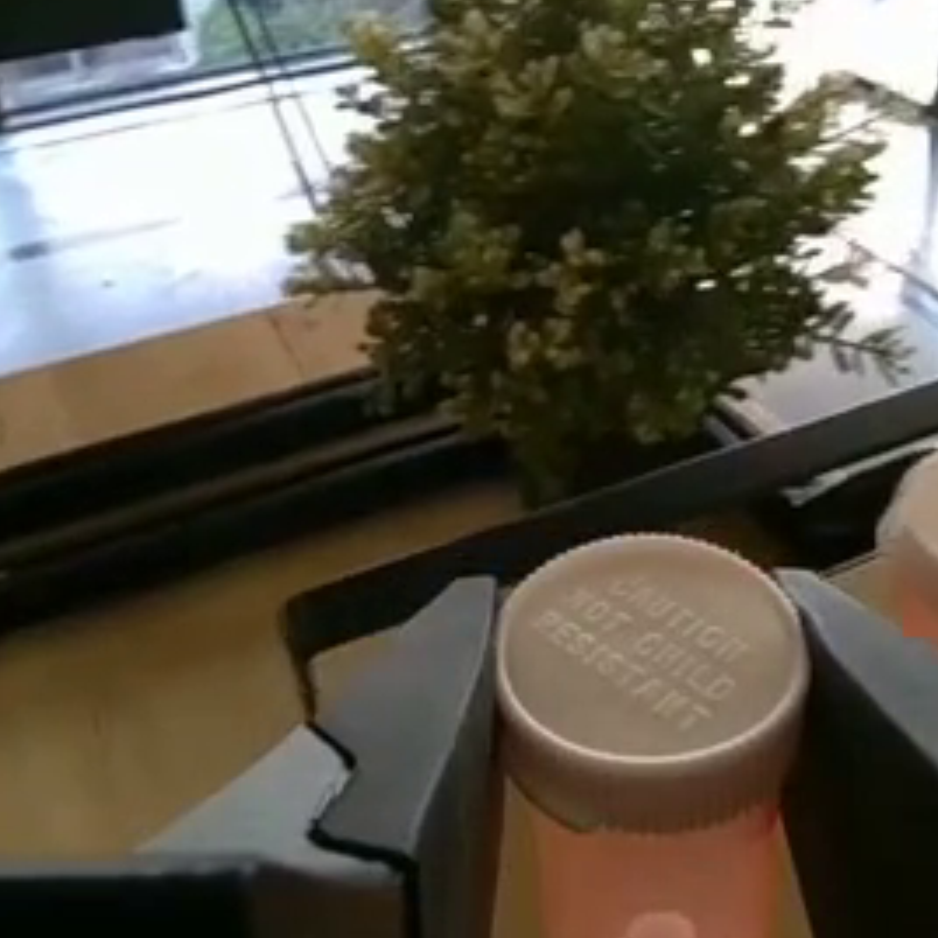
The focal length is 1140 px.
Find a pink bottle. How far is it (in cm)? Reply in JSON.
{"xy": [645, 635], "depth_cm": 9.3}
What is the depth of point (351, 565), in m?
0.422
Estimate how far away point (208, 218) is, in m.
2.687
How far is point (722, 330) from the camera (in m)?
0.315
